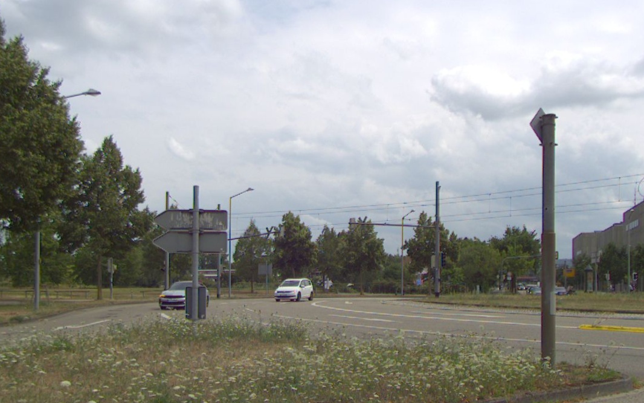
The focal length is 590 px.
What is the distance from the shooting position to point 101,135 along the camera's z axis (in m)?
42.5

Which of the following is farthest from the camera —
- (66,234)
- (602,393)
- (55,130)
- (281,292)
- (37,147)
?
(281,292)

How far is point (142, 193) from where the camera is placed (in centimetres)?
4370

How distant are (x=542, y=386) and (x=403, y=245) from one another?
72.0 meters

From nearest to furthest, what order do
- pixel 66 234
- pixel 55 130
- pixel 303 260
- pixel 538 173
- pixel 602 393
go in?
pixel 602 393 < pixel 538 173 < pixel 55 130 < pixel 66 234 < pixel 303 260

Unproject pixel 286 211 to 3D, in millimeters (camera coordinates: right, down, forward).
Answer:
(-4191, 1126, 68490)

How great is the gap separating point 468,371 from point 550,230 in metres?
2.98

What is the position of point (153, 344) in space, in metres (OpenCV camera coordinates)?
(-3.17, 2.55, 10.71)

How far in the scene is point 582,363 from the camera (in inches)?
353

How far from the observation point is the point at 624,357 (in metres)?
11.0

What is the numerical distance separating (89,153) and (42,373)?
118 ft

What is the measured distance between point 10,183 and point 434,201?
3283 cm

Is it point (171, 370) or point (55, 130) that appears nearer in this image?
point (171, 370)

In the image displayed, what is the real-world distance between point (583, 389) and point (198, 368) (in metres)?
5.08

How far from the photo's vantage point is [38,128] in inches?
817

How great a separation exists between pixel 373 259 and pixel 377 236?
272cm

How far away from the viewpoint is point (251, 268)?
73.4 m

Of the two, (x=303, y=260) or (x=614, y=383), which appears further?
(x=303, y=260)

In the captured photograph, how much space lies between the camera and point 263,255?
72.7 meters

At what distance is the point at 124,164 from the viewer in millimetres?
42858

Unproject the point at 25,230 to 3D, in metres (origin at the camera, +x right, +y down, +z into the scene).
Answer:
(-15.62, 1.45, 30.25)

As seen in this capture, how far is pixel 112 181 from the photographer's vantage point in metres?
41.4

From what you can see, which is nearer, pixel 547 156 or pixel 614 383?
pixel 614 383
